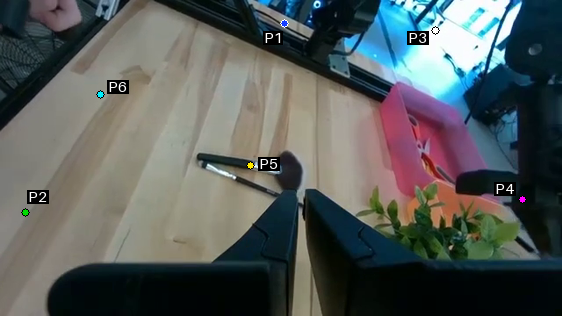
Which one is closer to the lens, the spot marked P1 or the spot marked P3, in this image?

The spot marked P1.

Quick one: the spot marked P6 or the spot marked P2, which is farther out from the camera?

The spot marked P6.

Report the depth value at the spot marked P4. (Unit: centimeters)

Approximately 32.5 cm.

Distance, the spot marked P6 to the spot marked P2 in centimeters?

Approximately 16.7 cm.

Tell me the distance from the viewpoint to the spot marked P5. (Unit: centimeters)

Approximately 39.6 cm.

